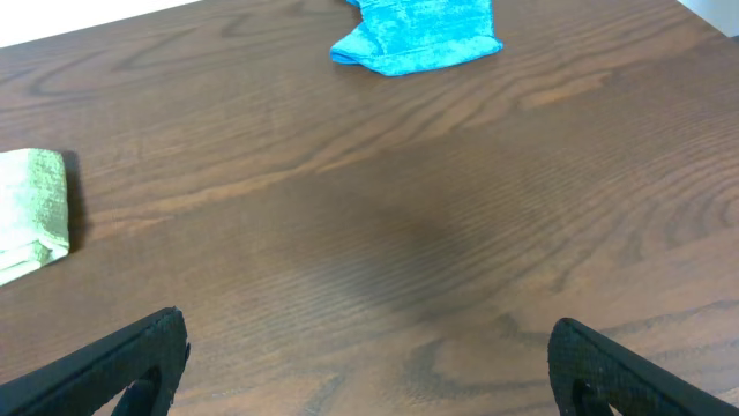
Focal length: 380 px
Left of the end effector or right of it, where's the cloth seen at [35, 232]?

It's left for the cloth seen at [35, 232].

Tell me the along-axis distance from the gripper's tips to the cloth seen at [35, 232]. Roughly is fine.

The cloth seen at [35, 232] is 19 cm ahead.

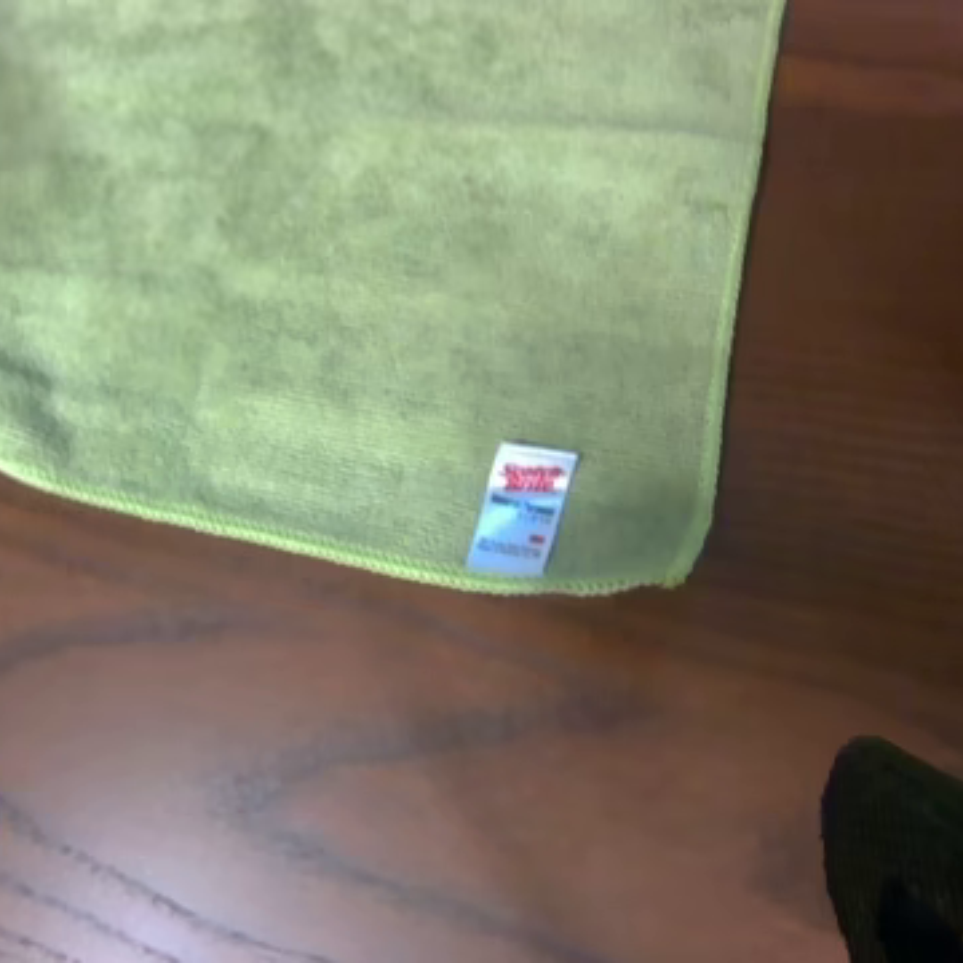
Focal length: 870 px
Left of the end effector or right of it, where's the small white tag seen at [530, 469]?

It's right for the small white tag seen at [530, 469].

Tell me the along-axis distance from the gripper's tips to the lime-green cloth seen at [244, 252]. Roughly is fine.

The lime-green cloth seen at [244, 252] is 20 cm ahead.

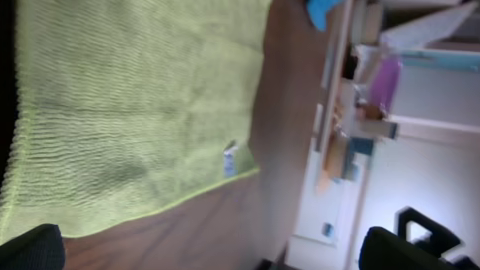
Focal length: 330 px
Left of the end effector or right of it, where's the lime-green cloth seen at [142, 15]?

It's left for the lime-green cloth seen at [142, 15].

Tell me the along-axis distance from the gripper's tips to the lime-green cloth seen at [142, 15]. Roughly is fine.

The lime-green cloth seen at [142, 15] is 12 cm ahead.

